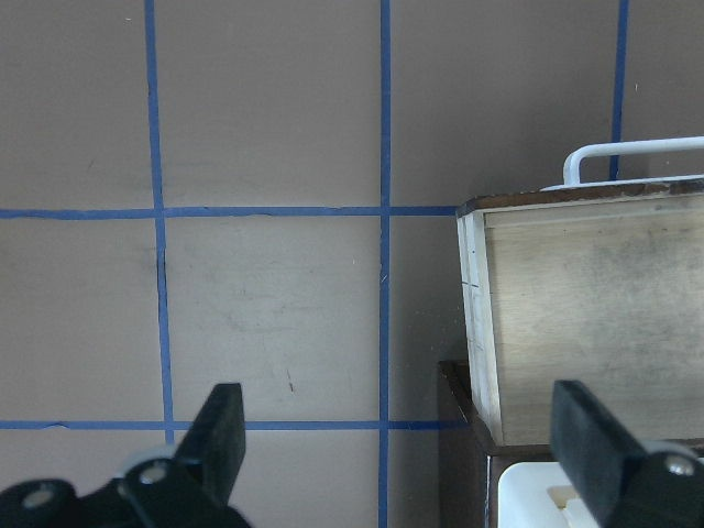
1. Camera distance of the surface at (168, 42) in millimeters?
521 mm.
2. Estimate the camera's range to the surface at (146, 314). Answer in millimeters.
553 mm.
3. Which of the surface at (669, 395) and the surface at (440, 133) is at the front, depth-wise?
The surface at (669, 395).
